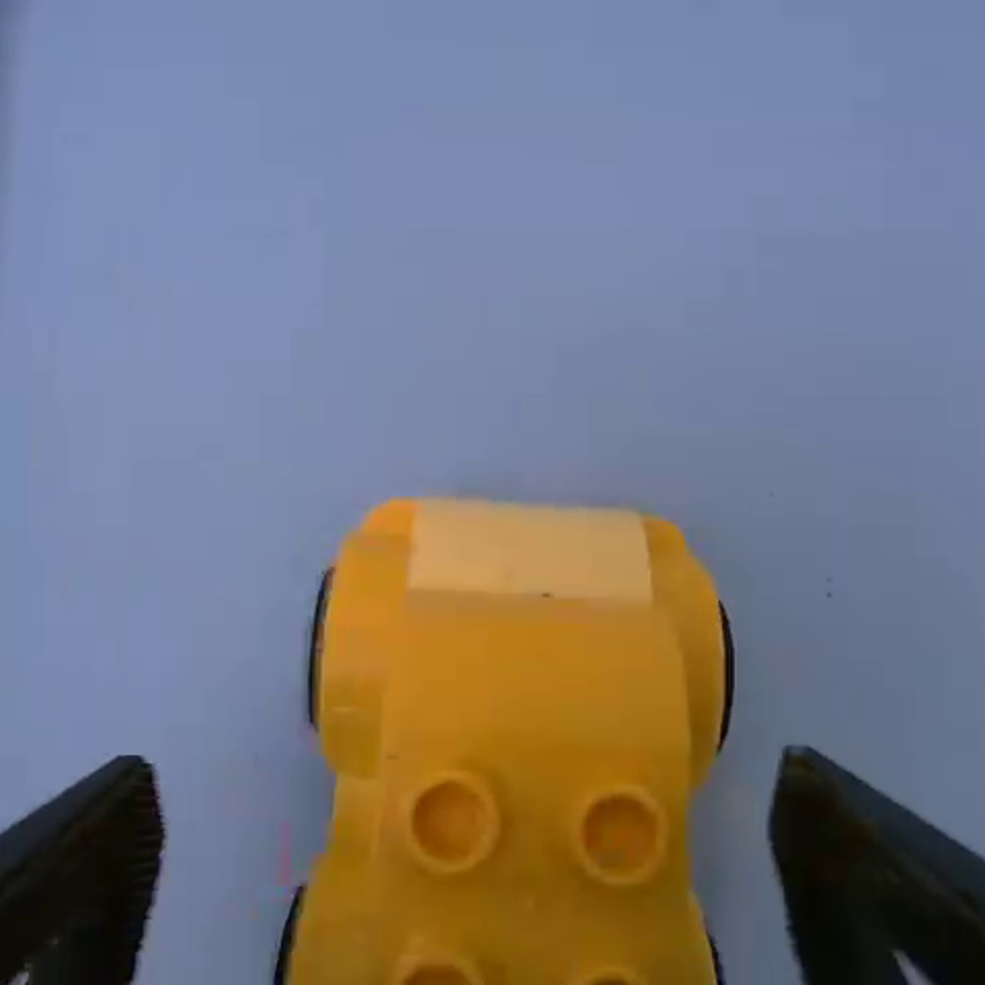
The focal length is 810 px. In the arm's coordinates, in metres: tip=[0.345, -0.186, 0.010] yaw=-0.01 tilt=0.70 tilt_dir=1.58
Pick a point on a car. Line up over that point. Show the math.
Car: at (518, 680)
Spot straight below the gripper: (463, 797)
Error right in the image ≈ 0.007 m
Error up in the image ≈ 0.013 m
Image right, in the arm's axes = (cos(yaw), sin(yaw)) = (cos(-0.01), sin(-0.01)) = (1.000, -0.010)
Image up, in the arm's axes = (-sin(yaw), cos(yaw)) = (0.010, 1.000)
Move = error right * image right + error up * image up = 0.007 * (1.000, -0.010) + 0.013 * (0.010, 1.000) = (0.007, 0.013) m
Target = tip + move = (0.345, -0.186) + (0.007, 0.013) = (0.352, -0.173) m
Length of the move = sqrt(0.007^2 + 0.013^2) = 0.015 m
Lined up to begin with (within 0.02 m)? 0.015 < 0.02, so yes
